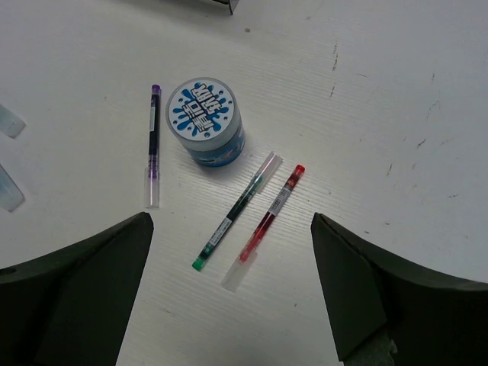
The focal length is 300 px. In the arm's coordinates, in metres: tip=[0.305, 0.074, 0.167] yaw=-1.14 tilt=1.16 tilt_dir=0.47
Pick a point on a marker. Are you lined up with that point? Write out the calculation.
Marker: pixel (7, 121)
Going straight down, the gripper lands at: (252, 245)
Gap right in the picture: about -0.294 m
Gap up in the picture: about 0.146 m
Picture right, in the arm's axes = (cos(yaw), sin(yaw)) = (cos(-1.14), sin(-1.14)) = (0.418, -0.909)
Picture up, in the arm's axes = (-sin(yaw), cos(yaw)) = (0.909, 0.418)
Move = gap right * picture right + gap up * picture up = -0.294 * (0.418, -0.909) + 0.146 * (0.909, 0.418) = (0.010, 0.328) m
New position = tip + move = (0.305, 0.074) + (0.010, 0.328) = (0.315, 0.402) m
Distance to move = sqrt(0.010^2 + 0.328^2) = 0.328 m
Lined up (within 0.02 m)? 0.328 >= 0.02, so no
